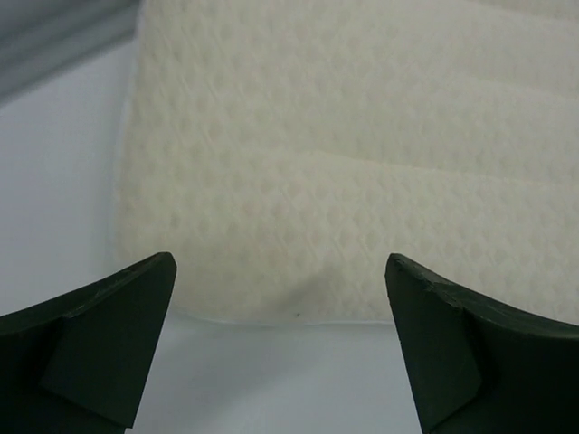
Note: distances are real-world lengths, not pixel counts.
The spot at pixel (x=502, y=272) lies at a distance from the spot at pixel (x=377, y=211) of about 0.082m.
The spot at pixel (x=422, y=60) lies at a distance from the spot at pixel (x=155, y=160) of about 0.178m.
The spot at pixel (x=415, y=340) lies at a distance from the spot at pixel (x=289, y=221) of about 0.109m.
